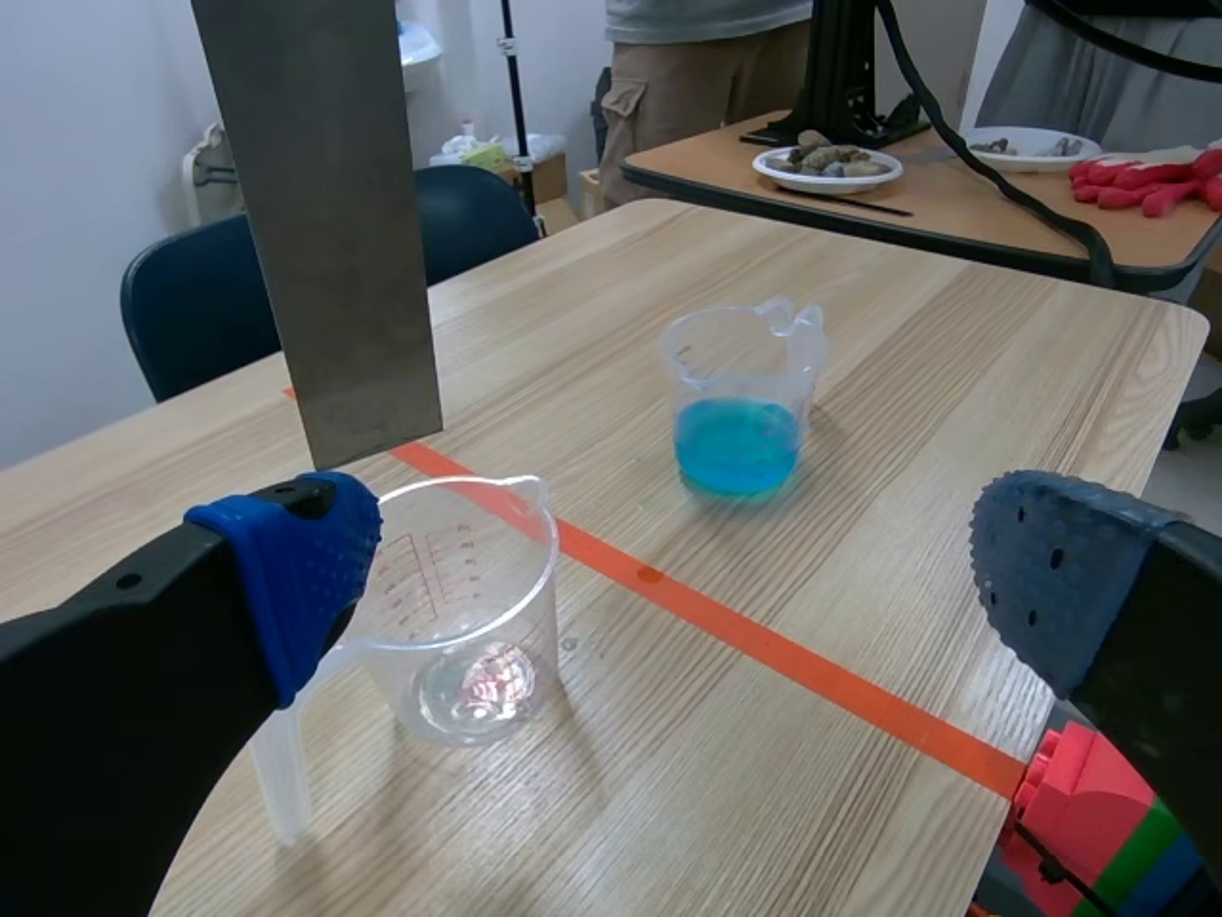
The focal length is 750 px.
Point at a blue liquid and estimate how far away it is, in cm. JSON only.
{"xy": [736, 444], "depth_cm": 42.5}
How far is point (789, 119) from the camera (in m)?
1.096
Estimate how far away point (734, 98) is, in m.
1.362
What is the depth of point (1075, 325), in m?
0.603
